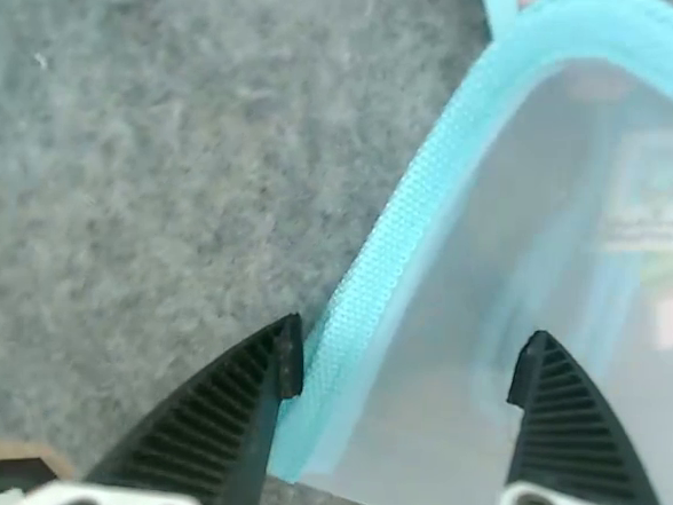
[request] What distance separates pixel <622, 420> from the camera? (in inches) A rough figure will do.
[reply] 6 inches
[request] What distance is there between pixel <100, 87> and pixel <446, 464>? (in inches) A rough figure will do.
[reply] 5 inches
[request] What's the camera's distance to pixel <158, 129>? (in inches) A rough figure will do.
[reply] 4 inches
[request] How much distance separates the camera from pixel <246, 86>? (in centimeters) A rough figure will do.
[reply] 11 centimeters
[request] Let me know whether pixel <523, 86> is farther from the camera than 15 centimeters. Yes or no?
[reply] no
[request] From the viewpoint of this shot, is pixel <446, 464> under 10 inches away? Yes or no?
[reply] yes
